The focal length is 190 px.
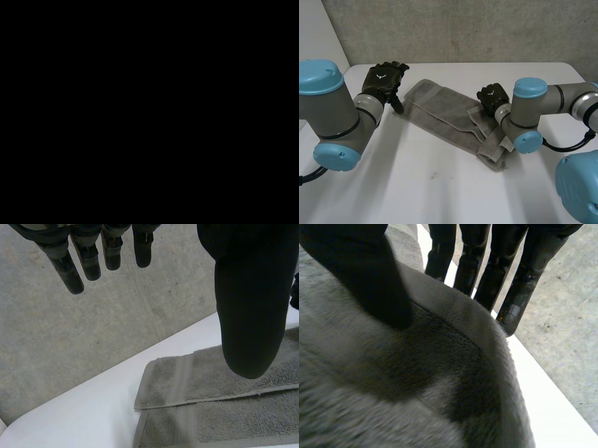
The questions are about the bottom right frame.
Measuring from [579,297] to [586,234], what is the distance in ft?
0.449

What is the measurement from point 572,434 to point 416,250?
0.450m

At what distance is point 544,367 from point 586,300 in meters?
0.181

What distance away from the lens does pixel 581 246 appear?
1.391ft

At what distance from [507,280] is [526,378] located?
0.856 feet

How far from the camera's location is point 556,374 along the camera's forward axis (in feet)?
1.550

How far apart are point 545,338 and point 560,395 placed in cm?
14.0

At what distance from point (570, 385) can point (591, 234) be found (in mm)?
344

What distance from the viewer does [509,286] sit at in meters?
0.509

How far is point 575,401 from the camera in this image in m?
0.458

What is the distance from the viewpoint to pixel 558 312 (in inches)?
18.06

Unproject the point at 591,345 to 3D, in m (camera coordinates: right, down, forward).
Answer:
(0.323, 0.023, 0.433)

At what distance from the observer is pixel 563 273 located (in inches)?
17.54

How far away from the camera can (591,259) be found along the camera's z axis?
1.371ft

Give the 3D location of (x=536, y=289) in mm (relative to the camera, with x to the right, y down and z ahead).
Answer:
(219, -118, 477)

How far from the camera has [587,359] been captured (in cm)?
43.9

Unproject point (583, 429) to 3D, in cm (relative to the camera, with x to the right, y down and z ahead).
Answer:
(29.4, 20.3, 42.1)

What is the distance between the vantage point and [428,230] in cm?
61.4
